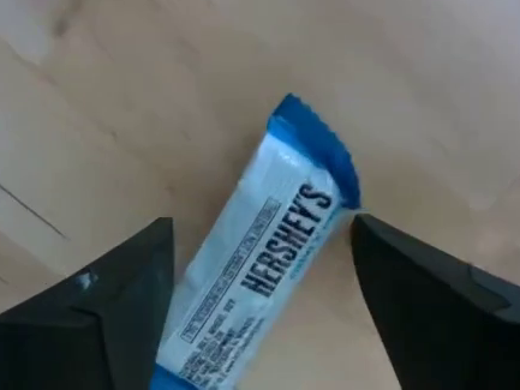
The lateral move that lines the hand up with the blue-and-white candy bar at (257, 265) is 5 millimeters to the left.
Looking through the wrist camera, the vertical separation between the gripper's forward line and the blue-and-white candy bar at (257, 265) is 2 millimeters down.
